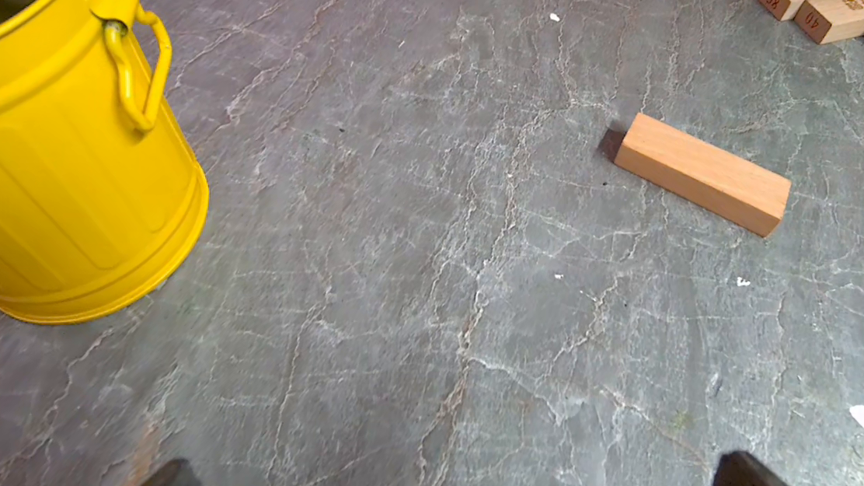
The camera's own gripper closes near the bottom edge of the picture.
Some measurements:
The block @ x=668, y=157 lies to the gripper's right.
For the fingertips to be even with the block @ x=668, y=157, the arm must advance 16.7 cm.
